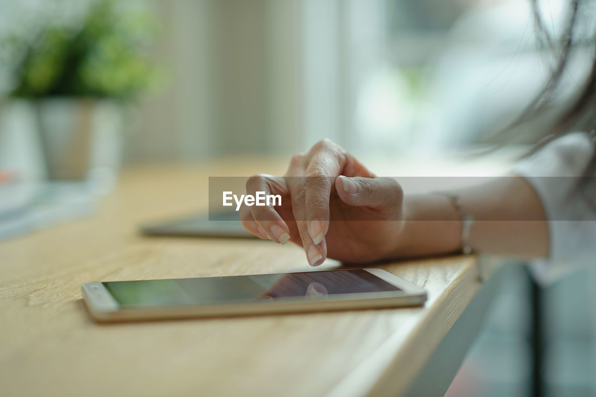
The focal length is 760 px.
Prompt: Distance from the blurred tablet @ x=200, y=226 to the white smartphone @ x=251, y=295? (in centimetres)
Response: approximately 20.2cm

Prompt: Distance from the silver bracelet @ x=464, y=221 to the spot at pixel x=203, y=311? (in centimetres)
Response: approximately 20.1cm

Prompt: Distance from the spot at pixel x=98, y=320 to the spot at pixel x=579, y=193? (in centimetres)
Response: approximately 31.6cm

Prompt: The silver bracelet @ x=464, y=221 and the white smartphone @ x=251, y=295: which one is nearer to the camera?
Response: the white smartphone

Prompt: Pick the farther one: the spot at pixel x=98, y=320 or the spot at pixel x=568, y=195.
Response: the spot at pixel x=568, y=195

